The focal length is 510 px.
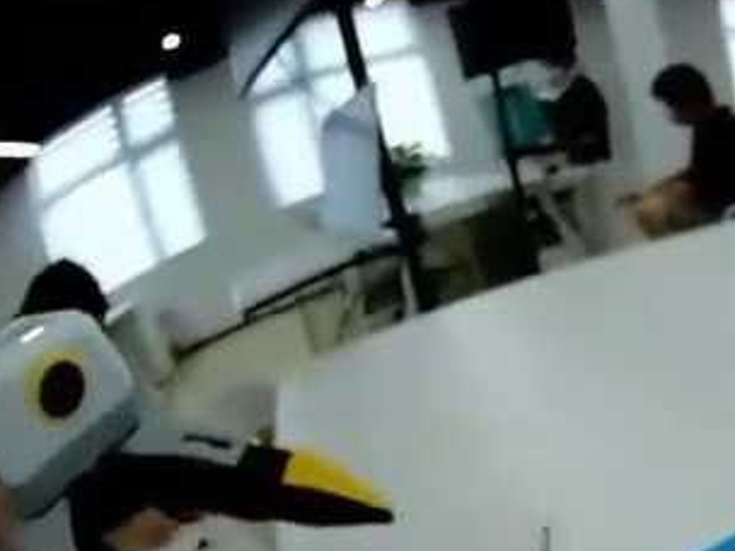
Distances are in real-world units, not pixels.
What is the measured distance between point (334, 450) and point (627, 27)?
382.3 cm

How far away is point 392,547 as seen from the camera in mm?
302

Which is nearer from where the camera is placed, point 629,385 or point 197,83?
point 629,385

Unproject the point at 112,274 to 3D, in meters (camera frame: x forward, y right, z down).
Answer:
(3.722, -2.046, -0.119)

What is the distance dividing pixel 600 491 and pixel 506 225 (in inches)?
90.37

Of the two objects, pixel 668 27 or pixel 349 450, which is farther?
pixel 668 27

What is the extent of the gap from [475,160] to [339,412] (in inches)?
135.70

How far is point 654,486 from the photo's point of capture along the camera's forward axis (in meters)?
0.262

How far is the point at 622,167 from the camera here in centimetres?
363.5

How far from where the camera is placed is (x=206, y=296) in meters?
3.791

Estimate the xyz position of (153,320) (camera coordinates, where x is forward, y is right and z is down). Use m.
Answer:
(3.773, -1.696, 0.253)

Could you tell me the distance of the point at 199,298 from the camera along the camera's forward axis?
3.793 meters

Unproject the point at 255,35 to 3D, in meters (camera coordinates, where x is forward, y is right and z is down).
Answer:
(0.865, -0.236, -0.444)

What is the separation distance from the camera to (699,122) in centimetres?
152.3

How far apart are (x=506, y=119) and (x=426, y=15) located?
2366 millimetres

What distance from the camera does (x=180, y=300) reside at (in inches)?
149.07

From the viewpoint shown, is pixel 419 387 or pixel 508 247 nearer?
pixel 419 387

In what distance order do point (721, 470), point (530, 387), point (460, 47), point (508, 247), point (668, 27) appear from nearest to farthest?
1. point (721, 470)
2. point (530, 387)
3. point (460, 47)
4. point (508, 247)
5. point (668, 27)

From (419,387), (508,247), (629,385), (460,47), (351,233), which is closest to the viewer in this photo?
(629,385)

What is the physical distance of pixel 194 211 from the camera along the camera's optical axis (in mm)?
3695

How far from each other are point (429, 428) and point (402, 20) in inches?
148.44

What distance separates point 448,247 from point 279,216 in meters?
1.621

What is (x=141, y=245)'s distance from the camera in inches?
145.87
